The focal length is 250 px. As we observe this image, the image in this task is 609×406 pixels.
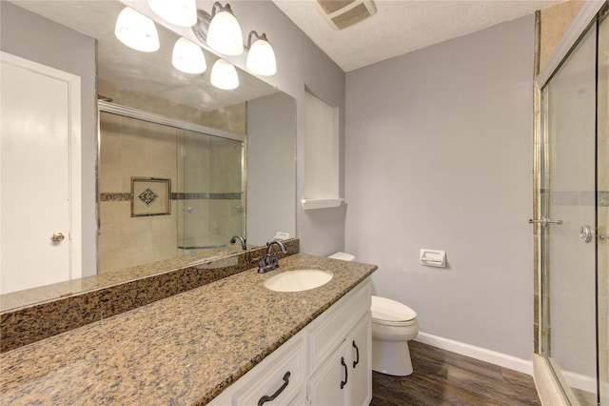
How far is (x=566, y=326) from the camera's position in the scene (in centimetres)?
146

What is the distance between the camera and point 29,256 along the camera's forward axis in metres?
0.71

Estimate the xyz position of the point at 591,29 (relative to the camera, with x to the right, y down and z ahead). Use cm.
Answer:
(134, -81, 119)

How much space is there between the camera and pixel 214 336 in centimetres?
70

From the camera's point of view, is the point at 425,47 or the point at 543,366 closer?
the point at 543,366

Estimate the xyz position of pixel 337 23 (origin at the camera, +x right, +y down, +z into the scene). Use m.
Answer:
(0.22, -1.20, 1.70)

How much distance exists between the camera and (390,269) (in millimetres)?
2246

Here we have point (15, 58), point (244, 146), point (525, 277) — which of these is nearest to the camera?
point (15, 58)

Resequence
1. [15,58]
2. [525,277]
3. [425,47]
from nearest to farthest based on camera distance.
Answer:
[15,58]
[525,277]
[425,47]

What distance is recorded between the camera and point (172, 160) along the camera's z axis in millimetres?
1064

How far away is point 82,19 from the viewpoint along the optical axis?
81 centimetres

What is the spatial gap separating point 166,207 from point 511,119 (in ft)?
7.29

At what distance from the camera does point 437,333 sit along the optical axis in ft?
6.72

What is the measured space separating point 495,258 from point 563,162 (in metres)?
0.74

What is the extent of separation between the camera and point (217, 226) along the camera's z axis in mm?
1325

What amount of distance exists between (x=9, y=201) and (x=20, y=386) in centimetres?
45

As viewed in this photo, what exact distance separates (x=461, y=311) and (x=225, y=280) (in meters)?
1.82

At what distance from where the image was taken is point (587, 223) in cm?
128

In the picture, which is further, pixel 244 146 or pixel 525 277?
pixel 525 277

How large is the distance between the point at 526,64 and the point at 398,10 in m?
0.95

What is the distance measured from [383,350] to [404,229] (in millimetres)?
947

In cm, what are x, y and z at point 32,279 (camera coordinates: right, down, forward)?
(-77, 22, 72)

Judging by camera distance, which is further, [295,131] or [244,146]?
[295,131]
